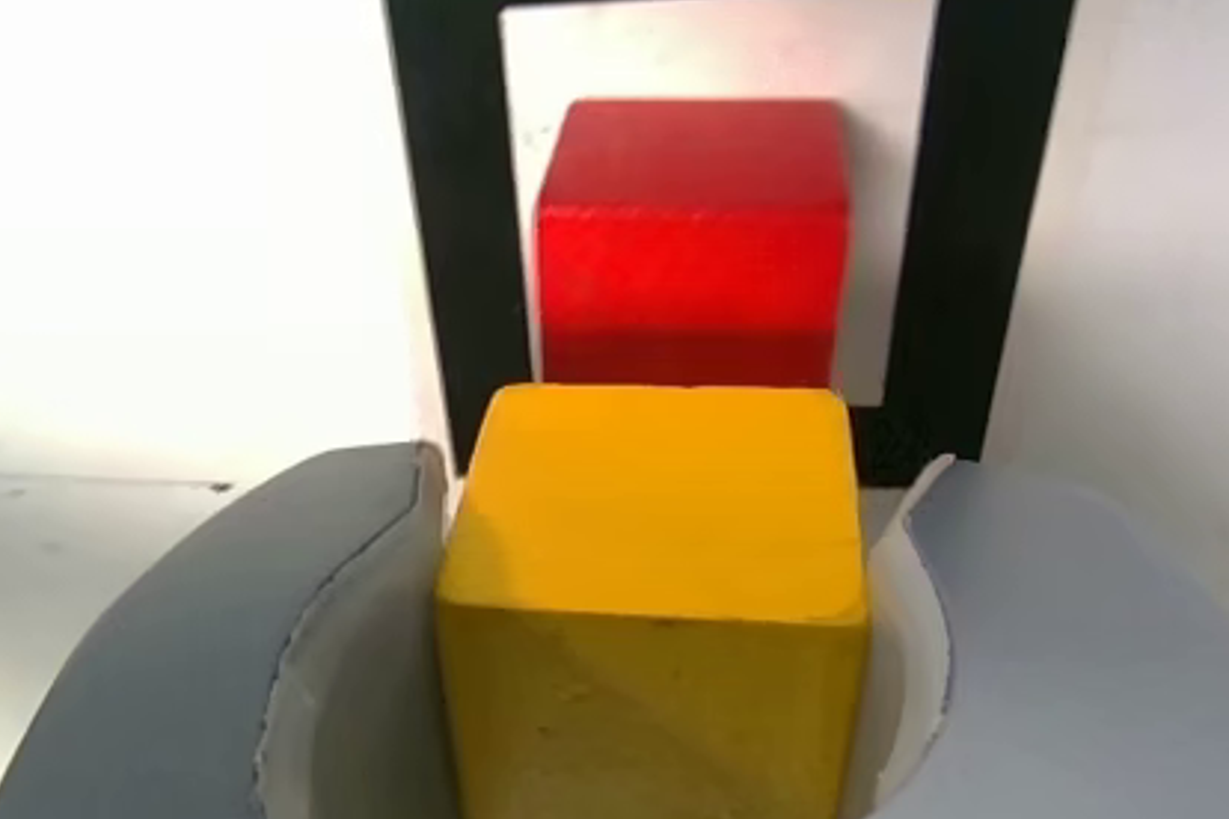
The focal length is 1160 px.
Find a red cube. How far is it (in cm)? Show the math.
Location: (690, 218)
Opposite edges: (535, 244), (847, 244)
Size in pixels = 847 - 535 = 312 px
Physical size: about 3.9 cm
Distance from the camera = focal length * physical size / size in pixels = 1160 * 3.9 / 312 = 14.5 cm
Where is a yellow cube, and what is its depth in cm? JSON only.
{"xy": [651, 583], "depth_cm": 10.6}
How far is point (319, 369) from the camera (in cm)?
22.4
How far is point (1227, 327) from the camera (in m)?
0.182
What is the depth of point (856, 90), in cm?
17.0
